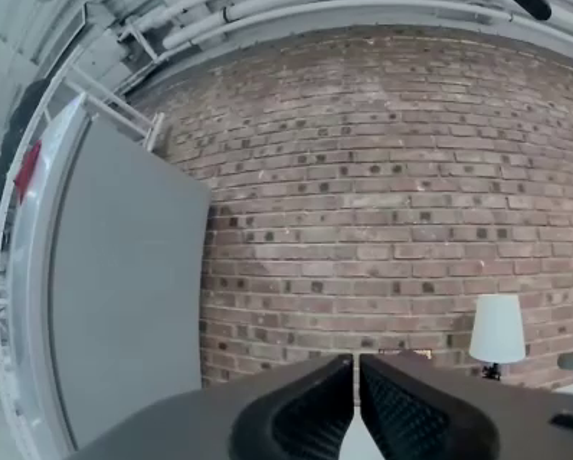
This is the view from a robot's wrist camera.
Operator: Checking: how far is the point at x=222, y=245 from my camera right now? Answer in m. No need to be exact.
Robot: Looks like 0.89 meters.
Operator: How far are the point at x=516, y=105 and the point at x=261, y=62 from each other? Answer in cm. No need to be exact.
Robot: Close to 130 centimeters.
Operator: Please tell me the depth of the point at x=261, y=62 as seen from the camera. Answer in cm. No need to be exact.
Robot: Roughly 110 centimeters.
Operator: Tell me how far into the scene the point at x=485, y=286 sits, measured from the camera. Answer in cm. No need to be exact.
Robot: Close to 48 centimeters.
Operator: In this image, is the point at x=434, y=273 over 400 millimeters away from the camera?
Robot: yes
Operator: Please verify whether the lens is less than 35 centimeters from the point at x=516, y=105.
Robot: no
